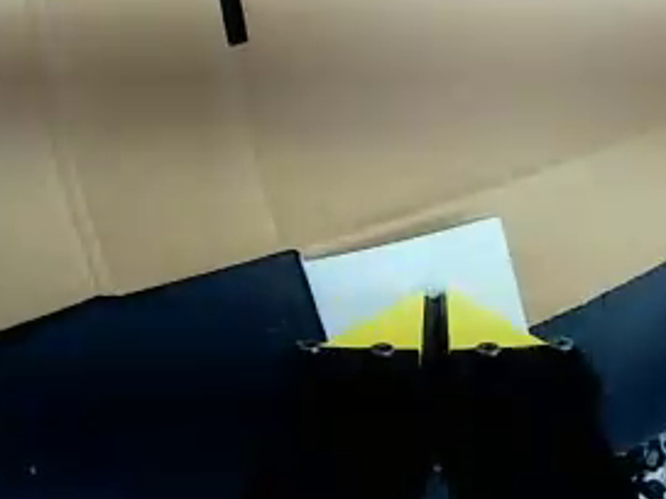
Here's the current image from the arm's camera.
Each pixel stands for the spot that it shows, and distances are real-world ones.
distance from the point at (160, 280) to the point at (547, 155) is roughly 9.5 cm
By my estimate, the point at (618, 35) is 11.1 cm from the camera.
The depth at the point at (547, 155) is 11.6 cm.
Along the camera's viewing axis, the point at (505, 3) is 10.6 cm out.
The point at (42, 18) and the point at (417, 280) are 10.6 cm apart.
